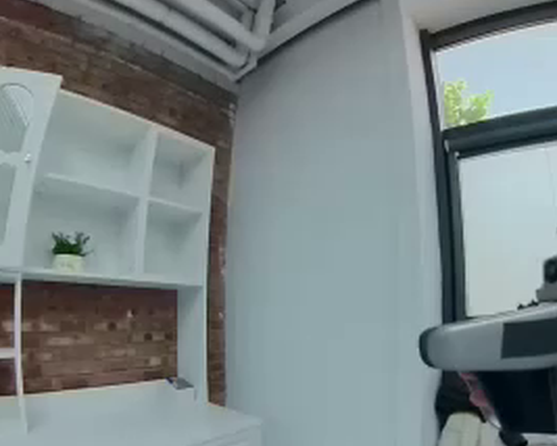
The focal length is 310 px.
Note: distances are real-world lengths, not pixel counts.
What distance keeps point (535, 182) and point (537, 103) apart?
368 millimetres

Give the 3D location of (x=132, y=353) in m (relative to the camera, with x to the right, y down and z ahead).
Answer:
(-0.691, 0.561, 1.341)

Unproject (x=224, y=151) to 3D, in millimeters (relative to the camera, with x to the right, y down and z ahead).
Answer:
(-331, -440, 1992)

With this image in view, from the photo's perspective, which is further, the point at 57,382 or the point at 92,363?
the point at 92,363

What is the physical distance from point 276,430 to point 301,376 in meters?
0.333

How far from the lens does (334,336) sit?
1.197m

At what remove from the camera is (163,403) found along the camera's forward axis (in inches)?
45.69

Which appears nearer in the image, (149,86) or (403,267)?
(403,267)

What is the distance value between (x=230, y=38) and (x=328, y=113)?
754 mm

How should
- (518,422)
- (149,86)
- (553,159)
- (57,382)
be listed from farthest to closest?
1. (149,86)
2. (57,382)
3. (553,159)
4. (518,422)

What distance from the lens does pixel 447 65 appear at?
4.667ft

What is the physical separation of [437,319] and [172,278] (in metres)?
1.061

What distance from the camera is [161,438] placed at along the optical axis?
814 millimetres

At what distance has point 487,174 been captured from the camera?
1.173 meters

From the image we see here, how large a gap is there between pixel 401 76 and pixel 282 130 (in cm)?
67.2

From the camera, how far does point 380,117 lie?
4.300 ft

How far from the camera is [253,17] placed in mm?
1872

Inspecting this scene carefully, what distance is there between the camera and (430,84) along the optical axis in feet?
4.591

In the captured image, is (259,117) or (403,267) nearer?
(403,267)

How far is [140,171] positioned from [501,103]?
60.99 inches

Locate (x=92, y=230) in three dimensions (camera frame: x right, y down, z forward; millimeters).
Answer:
(-784, 3, 1305)

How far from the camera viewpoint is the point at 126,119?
1.290m

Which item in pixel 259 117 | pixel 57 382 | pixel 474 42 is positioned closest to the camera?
pixel 57 382
